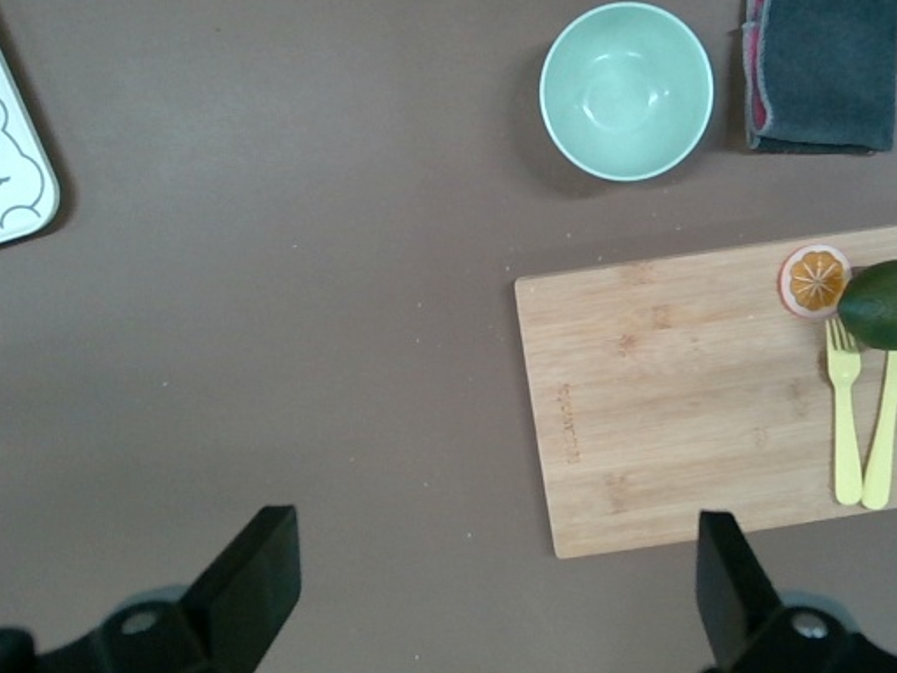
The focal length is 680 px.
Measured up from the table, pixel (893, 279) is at 6.3 centimeters.
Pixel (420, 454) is 0.0 centimeters above the table.
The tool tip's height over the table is 38.1 centimeters.
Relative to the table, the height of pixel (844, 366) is 2.2 centimeters.
